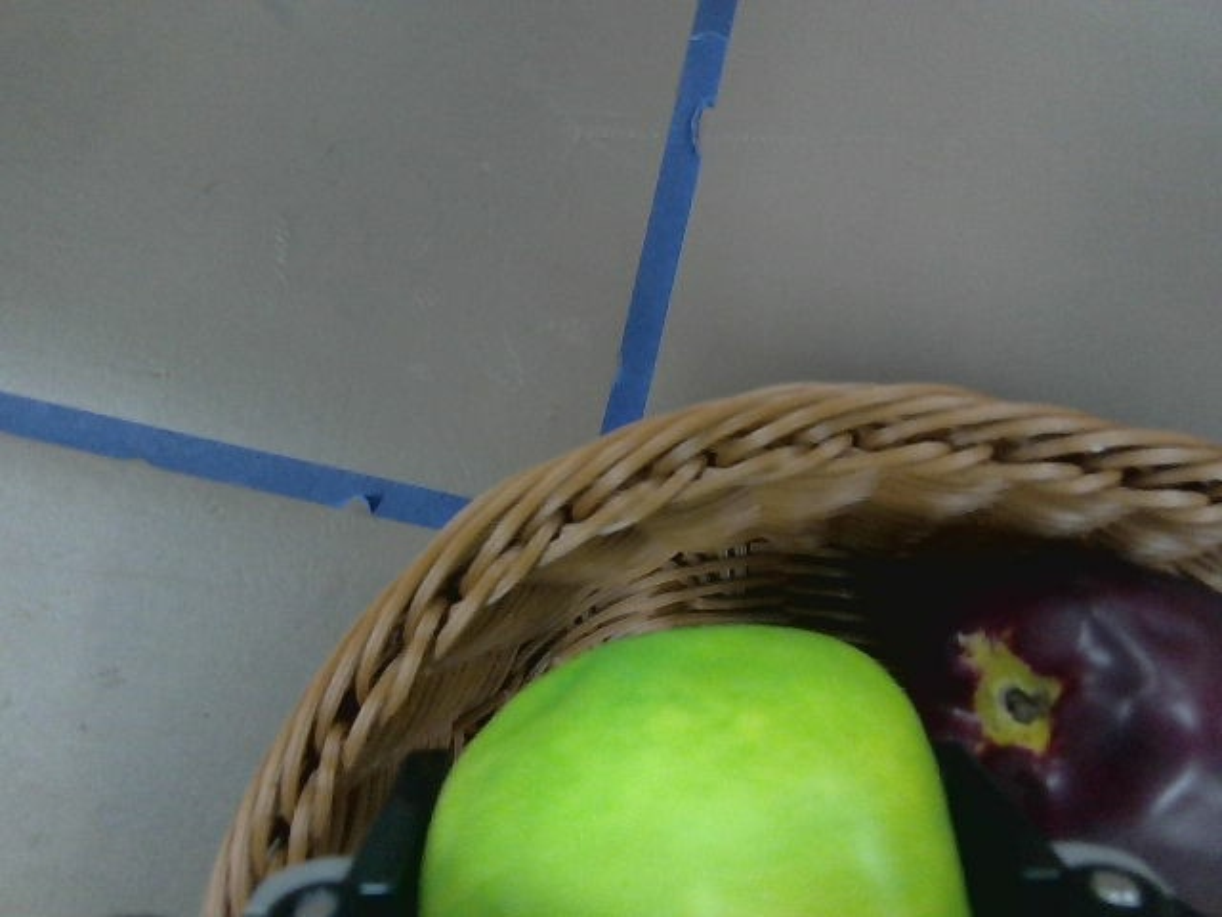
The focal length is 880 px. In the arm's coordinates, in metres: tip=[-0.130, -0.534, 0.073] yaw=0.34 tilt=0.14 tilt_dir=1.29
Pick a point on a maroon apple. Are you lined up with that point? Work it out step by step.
Maroon apple: pixel (1072, 663)
Spot straight below the gripper: (682, 784)
Gap right in the image ≈ 0.074 m
Gap up in the image ≈ 0.020 m
Image right, in the arm's axes = (cos(yaw), sin(yaw)) = (cos(0.34), sin(0.34)) = (0.943, 0.333)
Image up, in the arm's axes = (-sin(yaw), cos(yaw)) = (-0.333, 0.943)
Move = gap right × image right + gap up × image up = 0.074 × (0.943, 0.333) + 0.020 × (-0.333, 0.943) = (0.063, 0.044) m
Goal = tip + move = (-0.130, -0.534) + (0.063, 0.044) = (-0.067, -0.490) m
Length of the move = √(0.063² + 0.044²) = 0.077 m
Lined up (within 0.02 m)? 0.077 ≥ 0.02, so no
